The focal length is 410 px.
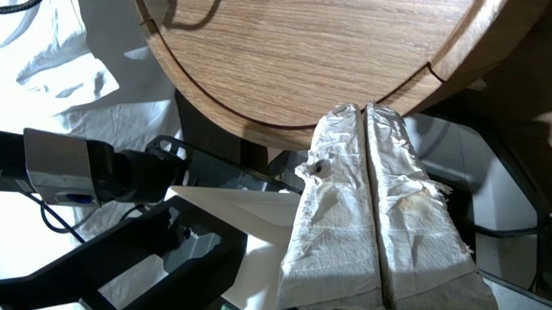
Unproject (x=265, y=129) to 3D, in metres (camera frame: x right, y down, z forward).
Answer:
(-0.008, -0.021, 0.339)

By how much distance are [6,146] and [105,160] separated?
13.4cm

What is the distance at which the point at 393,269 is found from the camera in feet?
0.253

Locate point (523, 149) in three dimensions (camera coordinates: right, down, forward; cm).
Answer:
(47.7, -0.9, 73.0)

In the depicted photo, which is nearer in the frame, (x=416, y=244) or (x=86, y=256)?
(x=416, y=244)

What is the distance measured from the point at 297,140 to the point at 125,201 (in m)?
0.452

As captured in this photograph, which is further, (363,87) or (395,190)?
(363,87)

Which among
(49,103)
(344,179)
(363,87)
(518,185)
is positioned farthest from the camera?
(49,103)

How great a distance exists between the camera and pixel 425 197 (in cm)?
8.9

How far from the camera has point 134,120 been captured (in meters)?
0.842

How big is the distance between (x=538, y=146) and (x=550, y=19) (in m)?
0.233

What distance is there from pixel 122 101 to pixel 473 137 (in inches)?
24.80

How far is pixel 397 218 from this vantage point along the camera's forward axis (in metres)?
0.085

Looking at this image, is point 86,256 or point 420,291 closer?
point 420,291

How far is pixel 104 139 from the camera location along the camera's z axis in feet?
2.662

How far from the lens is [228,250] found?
304 mm

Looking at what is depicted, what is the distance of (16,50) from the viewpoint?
0.665 meters

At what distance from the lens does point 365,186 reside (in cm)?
9.3

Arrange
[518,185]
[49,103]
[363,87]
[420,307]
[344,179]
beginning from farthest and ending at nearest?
[49,103]
[518,185]
[363,87]
[344,179]
[420,307]

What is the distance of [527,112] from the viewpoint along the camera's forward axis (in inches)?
27.80

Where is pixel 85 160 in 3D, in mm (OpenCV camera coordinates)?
(-250, 6, 572)

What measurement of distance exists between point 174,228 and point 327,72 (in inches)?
7.30

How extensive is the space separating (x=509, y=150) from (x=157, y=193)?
0.561 m
